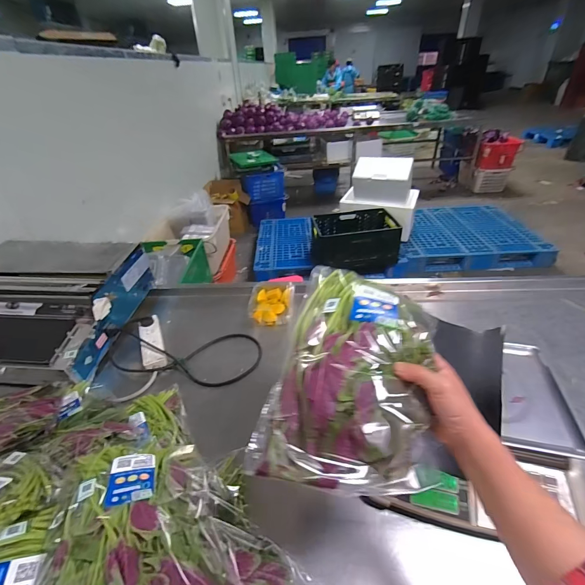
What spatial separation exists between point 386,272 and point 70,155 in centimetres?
199.9

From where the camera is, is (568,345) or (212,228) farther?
(212,228)

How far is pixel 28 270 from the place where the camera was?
0.954 metres

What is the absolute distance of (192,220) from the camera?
2.264m

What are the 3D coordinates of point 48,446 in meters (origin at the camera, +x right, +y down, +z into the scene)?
(-0.429, 0.270, 0.550)

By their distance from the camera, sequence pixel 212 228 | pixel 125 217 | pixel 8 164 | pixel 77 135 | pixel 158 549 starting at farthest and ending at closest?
pixel 212 228
pixel 125 217
pixel 77 135
pixel 8 164
pixel 158 549

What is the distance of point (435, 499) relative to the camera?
0.521 meters

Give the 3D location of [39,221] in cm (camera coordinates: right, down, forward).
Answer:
(-101.3, -28.5, 125.2)

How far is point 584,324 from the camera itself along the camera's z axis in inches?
33.98

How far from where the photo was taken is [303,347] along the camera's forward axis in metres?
0.429

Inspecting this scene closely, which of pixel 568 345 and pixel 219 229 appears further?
pixel 219 229

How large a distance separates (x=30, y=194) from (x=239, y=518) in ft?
4.550

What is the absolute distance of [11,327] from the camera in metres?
0.785

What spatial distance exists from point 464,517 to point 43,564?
580 mm

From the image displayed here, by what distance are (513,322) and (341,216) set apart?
175.6 centimetres

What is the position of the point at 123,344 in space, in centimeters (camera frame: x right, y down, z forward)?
(-48.4, 14.8, 89.4)

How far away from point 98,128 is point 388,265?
194.5 cm

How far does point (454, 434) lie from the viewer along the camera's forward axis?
1.141ft

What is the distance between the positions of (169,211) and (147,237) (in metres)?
0.272

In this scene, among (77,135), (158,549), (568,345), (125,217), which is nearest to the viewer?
(158,549)

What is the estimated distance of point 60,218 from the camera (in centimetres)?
135.0

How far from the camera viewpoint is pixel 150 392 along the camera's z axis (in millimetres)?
759

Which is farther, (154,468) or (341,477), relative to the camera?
(154,468)
